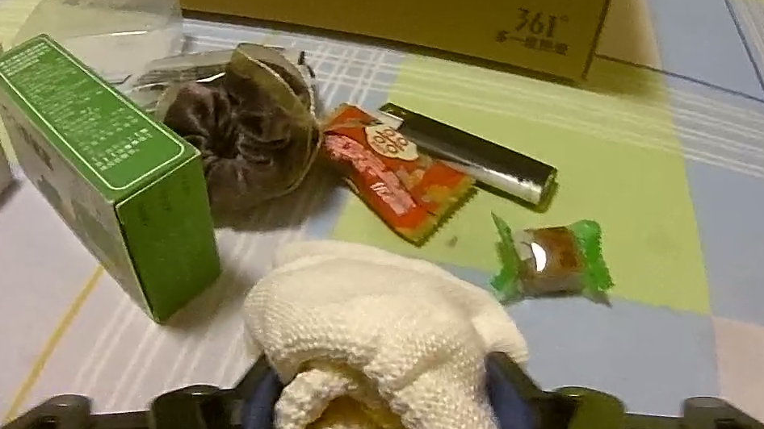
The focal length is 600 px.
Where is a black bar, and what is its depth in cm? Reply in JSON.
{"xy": [467, 148], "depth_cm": 24.7}
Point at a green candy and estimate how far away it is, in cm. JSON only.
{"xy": [554, 260], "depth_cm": 20.4}
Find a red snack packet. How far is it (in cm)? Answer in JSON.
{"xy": [393, 169], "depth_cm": 23.0}
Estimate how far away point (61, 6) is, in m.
0.279
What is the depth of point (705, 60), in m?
0.341
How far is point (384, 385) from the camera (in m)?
0.112
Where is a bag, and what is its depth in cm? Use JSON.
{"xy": [240, 138], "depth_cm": 20.5}
